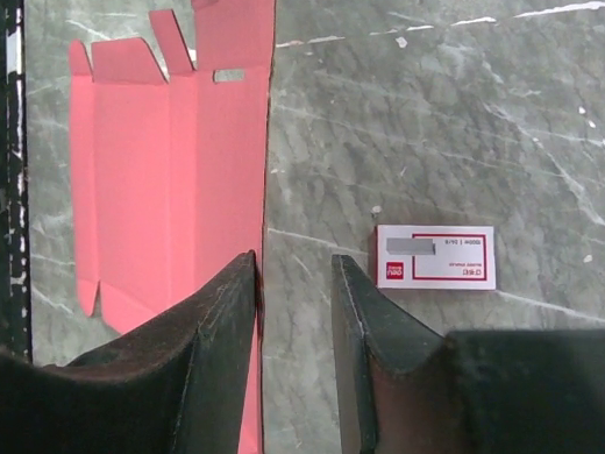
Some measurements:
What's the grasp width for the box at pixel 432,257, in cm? 3.6 centimeters
